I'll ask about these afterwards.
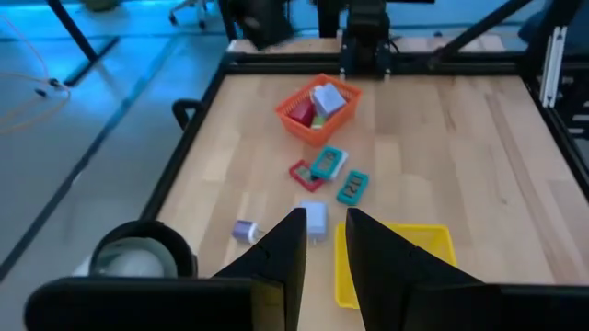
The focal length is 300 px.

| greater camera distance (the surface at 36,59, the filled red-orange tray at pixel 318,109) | surface at 36,59 |
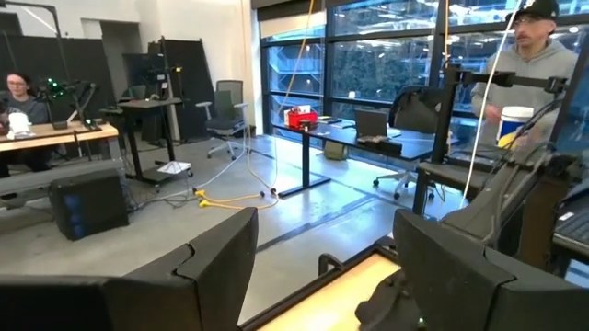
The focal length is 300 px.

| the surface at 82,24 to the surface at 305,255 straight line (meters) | 4.22 |
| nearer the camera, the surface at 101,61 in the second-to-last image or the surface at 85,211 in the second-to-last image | surface at 85,211 in the second-to-last image |
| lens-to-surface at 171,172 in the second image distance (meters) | 3.56 |
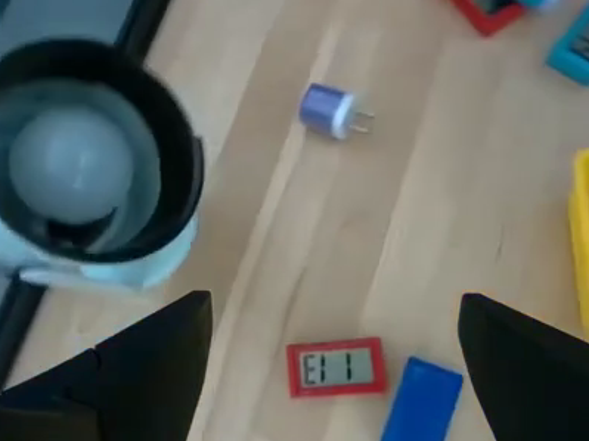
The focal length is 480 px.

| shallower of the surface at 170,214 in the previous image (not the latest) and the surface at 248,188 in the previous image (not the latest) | surface at 170,214 in the previous image (not the latest) |
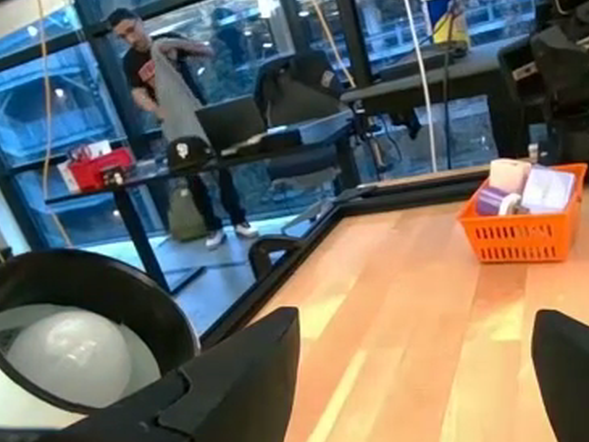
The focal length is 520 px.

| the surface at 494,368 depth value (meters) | 0.37 |
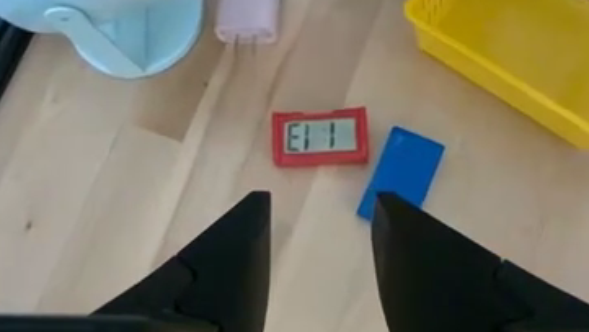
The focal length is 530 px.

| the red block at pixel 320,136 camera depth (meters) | 0.35 |
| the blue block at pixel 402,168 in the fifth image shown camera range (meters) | 0.34 |
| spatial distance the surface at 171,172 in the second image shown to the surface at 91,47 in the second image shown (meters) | 1.78 |
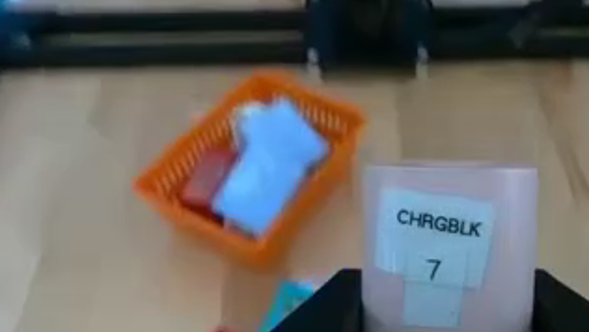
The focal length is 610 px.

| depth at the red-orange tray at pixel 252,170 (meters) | 0.43 |
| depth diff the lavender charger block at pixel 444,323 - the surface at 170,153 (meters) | -0.39 |
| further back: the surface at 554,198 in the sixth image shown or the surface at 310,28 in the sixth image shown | surface at 310,28 in the sixth image shown |
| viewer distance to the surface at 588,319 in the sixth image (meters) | 0.08 |
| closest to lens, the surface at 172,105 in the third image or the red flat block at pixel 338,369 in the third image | surface at 172,105 in the third image |
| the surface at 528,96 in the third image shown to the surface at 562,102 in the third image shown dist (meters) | 0.02 |
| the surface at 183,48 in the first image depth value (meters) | 2.71 |
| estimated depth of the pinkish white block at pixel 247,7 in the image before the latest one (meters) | 0.35 |
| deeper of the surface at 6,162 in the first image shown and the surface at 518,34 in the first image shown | surface at 6,162 in the first image shown |
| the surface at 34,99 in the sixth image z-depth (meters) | 0.61 |
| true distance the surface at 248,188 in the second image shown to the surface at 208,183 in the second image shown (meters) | 0.51 |
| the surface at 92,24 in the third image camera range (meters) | 1.54 |
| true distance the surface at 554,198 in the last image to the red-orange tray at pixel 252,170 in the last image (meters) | 0.25 |
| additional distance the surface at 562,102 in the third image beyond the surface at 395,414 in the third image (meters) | 0.05 |
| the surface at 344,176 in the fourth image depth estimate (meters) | 2.36 |
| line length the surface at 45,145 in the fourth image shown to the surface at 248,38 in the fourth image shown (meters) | 2.10 |
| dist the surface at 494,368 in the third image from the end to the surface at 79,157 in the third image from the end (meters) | 2.74 |
